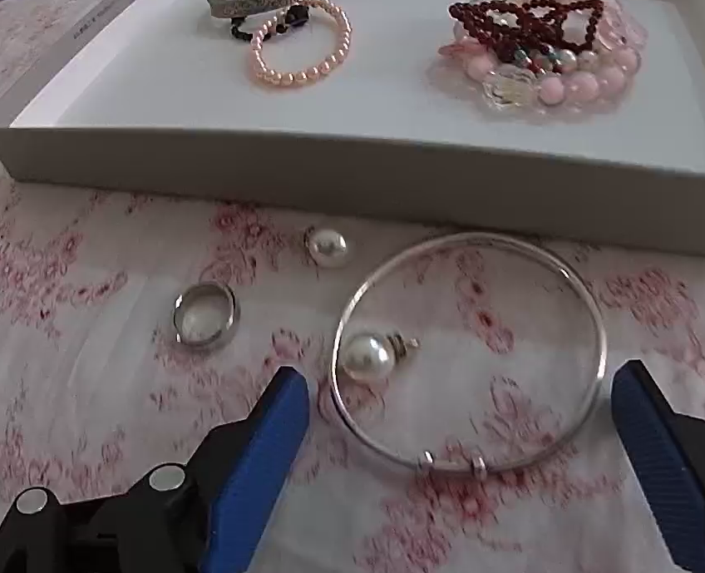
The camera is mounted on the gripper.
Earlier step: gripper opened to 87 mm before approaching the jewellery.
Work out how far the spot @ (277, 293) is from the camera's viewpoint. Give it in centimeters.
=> Estimated at 14.8 centimetres.
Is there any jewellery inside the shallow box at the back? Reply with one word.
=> Yes
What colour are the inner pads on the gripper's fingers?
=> Blue
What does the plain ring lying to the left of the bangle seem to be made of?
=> Silver-coloured metal
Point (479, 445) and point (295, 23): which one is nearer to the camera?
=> Point (479, 445) sits closer.
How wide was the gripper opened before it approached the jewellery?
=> 87 mm
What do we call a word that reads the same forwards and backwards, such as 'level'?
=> A word that reads the same in both directions is called a palindrome.
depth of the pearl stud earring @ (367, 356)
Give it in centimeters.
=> The camera is 12.2 centimetres from the pearl stud earring @ (367, 356).
